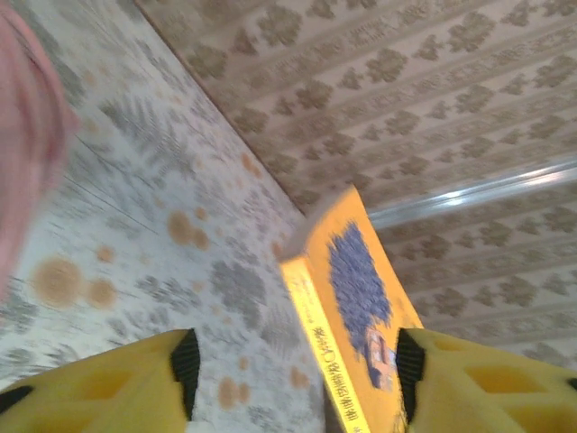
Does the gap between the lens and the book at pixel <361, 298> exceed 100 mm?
Yep
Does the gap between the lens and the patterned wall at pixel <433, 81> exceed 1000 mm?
Nope
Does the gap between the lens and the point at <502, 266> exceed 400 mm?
Yep
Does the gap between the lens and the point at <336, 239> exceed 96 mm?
Yep
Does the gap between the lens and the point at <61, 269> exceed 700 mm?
Nope
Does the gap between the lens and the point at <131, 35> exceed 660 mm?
Nope
